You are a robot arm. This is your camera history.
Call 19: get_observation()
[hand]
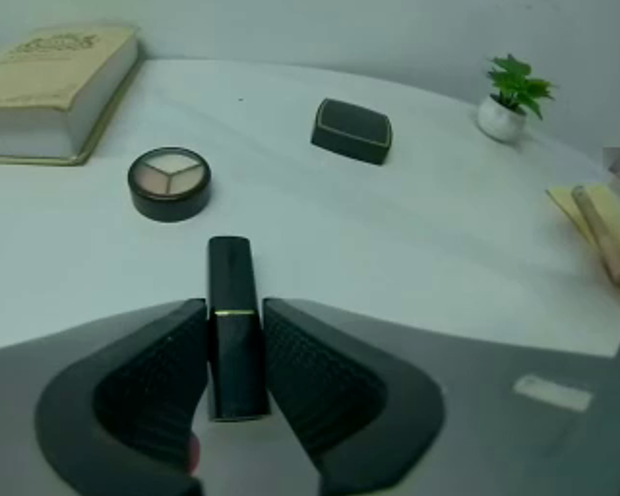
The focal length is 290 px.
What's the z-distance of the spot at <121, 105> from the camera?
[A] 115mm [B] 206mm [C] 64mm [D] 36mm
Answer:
B
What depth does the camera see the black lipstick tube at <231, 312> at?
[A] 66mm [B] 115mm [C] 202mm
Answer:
B
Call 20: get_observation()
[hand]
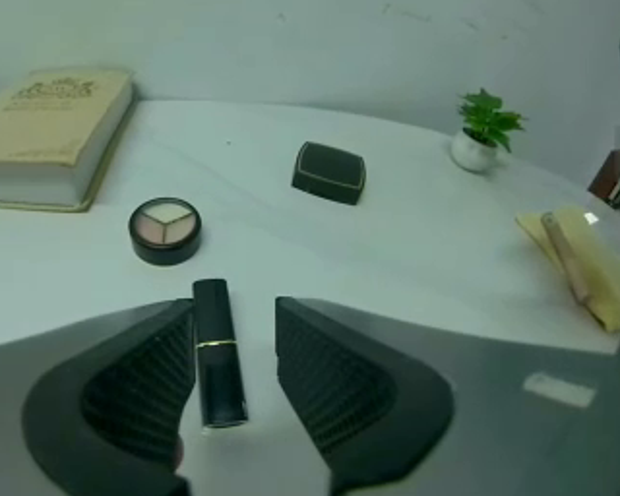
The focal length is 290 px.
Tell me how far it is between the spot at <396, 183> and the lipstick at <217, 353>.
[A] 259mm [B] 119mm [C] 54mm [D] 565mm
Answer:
A
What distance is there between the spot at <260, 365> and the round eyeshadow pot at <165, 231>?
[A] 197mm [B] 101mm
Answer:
B
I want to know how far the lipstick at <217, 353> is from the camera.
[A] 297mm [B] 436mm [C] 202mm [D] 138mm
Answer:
D
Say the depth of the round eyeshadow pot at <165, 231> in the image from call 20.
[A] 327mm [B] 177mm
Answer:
B
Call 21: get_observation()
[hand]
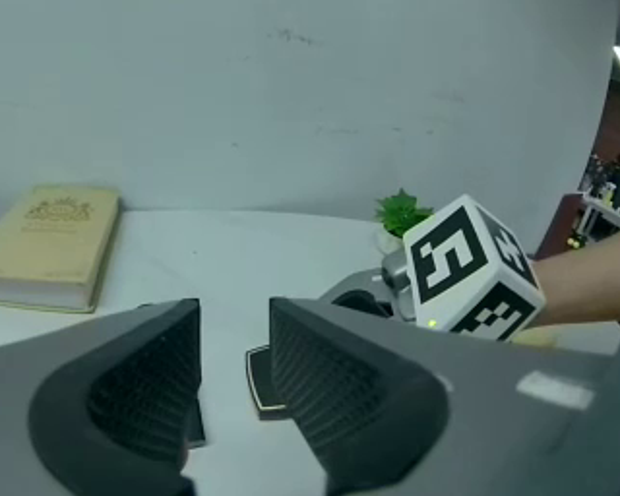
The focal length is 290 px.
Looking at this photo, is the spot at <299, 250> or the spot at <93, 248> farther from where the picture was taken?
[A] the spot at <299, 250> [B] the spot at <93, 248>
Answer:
A
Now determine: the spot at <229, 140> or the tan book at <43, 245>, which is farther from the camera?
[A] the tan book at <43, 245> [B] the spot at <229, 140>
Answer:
B
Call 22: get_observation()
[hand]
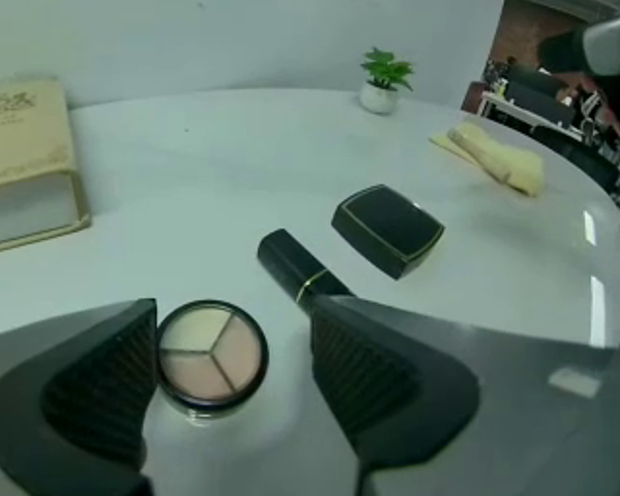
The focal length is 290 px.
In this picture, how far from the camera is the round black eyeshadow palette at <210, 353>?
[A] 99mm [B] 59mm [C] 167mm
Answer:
A
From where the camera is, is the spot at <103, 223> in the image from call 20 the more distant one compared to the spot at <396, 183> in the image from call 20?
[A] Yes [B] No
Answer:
B
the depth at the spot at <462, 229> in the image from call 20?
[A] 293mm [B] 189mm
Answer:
A
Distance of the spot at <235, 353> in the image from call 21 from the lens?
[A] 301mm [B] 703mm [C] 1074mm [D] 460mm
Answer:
A
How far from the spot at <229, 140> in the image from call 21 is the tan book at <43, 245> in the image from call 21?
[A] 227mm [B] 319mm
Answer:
B
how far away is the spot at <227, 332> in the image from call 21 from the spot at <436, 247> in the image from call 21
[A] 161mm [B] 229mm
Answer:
B
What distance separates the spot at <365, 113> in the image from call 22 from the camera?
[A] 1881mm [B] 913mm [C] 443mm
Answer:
C
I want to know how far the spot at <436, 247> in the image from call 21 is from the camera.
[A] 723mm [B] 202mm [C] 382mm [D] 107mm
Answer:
B
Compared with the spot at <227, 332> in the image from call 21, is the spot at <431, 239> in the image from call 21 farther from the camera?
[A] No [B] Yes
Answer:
A
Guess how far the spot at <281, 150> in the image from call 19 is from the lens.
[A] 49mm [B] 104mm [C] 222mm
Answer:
C
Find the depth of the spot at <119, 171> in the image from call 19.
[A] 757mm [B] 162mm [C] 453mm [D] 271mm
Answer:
B
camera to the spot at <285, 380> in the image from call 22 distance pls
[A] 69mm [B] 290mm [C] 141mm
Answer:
C
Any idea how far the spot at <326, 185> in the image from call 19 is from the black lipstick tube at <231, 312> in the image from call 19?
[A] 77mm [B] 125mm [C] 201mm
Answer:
B
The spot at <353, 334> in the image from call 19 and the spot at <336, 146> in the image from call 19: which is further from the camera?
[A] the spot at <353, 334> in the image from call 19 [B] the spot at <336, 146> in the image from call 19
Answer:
B
